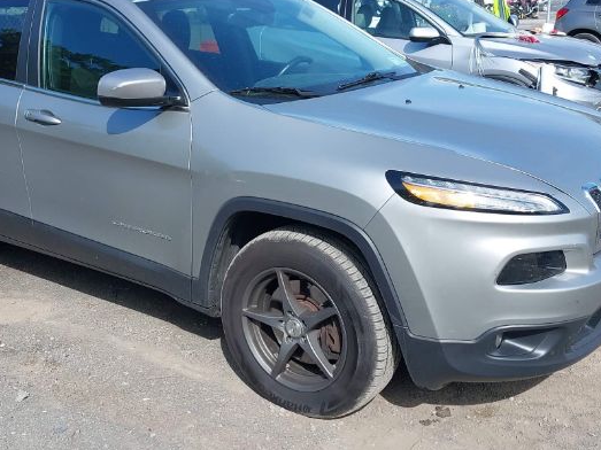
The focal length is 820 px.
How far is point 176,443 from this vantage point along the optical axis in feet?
10.8

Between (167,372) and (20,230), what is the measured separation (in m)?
1.24

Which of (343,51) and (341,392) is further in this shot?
(343,51)

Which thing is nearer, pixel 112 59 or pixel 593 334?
pixel 593 334

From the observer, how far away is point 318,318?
10.8ft

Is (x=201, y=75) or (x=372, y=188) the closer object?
(x=372, y=188)

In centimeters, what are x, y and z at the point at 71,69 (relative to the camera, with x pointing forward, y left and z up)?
(402, 114, 78)

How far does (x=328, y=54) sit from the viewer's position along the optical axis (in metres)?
4.18

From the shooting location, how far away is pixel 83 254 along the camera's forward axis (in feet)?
13.5

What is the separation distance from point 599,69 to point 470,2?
1861 mm

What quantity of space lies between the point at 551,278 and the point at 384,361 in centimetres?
69

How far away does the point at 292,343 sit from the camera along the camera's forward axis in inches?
134

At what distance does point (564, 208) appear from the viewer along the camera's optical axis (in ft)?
9.73

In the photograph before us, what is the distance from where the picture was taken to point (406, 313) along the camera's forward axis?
9.96ft

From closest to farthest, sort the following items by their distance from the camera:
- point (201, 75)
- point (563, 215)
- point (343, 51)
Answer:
1. point (563, 215)
2. point (201, 75)
3. point (343, 51)

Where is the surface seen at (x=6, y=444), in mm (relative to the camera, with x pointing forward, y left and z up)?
(3286, 1186, -887)

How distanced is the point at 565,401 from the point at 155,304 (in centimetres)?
222

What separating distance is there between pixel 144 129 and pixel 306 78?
0.79 meters

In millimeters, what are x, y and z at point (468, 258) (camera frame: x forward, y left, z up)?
(2900, -585, -117)

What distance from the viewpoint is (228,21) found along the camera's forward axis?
3.99 meters

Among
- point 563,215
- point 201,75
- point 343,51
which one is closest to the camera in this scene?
point 563,215

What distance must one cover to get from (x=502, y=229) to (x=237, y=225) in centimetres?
116

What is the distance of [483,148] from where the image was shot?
10.3 feet
